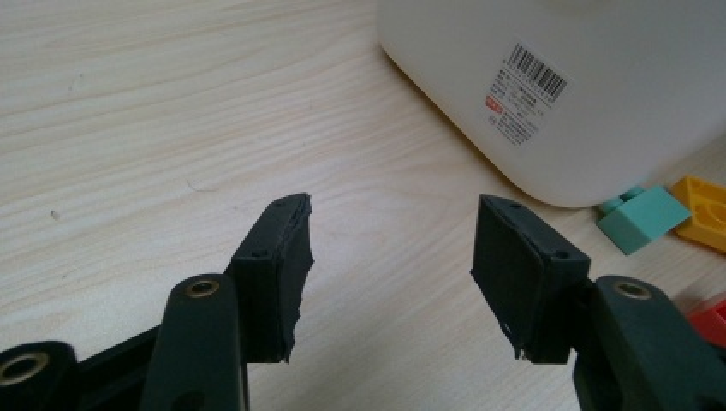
Input: Report the depth value at the bin seen at (601,77).
Output: 4.7 inches
Input: Which one's further back, the spot at (382,278) or the orange block seen at (706,206)?
Output: The orange block seen at (706,206)
Input: Find out if the barcode label seen at (524,96) is farther than 8 inches from the camera
Answer yes or no.
Output: No
